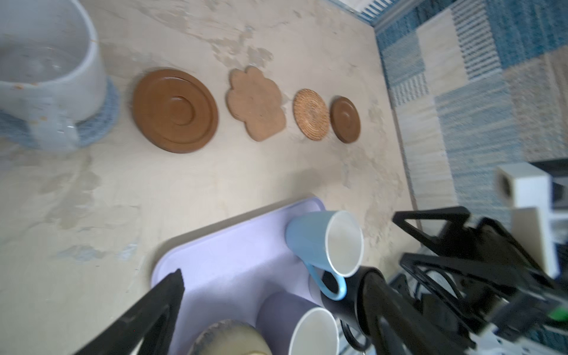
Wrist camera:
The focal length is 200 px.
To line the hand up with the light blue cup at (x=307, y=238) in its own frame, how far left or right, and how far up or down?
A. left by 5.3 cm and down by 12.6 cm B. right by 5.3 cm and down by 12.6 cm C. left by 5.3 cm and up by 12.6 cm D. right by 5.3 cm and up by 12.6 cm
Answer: B. right by 5.3 cm and down by 12.6 cm
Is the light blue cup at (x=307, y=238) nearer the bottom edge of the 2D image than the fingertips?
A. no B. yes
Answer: A. no
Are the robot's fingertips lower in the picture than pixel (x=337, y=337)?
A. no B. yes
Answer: A. no
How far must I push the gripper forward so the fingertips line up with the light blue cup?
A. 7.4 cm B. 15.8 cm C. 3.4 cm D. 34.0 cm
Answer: B. 15.8 cm
